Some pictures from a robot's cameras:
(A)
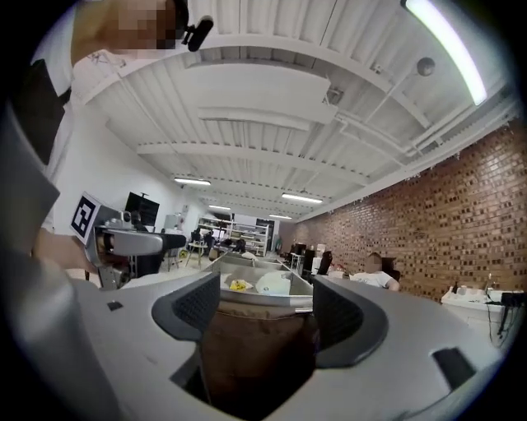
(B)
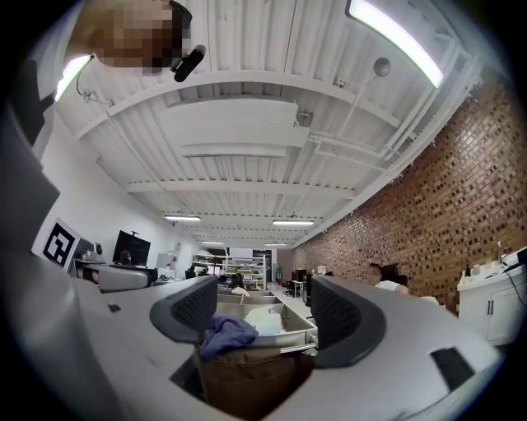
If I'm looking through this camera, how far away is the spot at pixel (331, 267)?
The scene depth at the spot at pixel (331, 267) is 3.42 meters.
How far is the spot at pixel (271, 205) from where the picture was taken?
From where the picture was taken, the spot at pixel (271, 205) is about 3.46 meters away.
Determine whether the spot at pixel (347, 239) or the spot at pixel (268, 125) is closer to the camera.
Of the spot at pixel (347, 239) and the spot at pixel (268, 125), the camera is closer to the spot at pixel (268, 125).
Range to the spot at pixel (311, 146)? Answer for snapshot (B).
The spot at pixel (311, 146) lies at roughly 1.74 meters from the camera.
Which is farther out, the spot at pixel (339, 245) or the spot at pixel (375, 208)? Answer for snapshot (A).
Of the spot at pixel (339, 245) and the spot at pixel (375, 208), the one farther from the camera is the spot at pixel (339, 245).
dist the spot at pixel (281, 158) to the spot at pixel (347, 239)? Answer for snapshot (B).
The distance separating the spot at pixel (281, 158) and the spot at pixel (347, 239) is roughly 2.59 meters.
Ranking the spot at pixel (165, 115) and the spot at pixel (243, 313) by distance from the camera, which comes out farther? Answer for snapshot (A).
Seen from the camera, of the spot at pixel (165, 115) and the spot at pixel (243, 313) the further one is the spot at pixel (165, 115).
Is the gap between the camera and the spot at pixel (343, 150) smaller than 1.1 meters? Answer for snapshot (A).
No.
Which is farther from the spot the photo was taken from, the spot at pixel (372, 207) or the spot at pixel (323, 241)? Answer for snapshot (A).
Ranking the spot at pixel (372, 207) and the spot at pixel (323, 241) by depth, the farther comes out as the spot at pixel (323, 241).
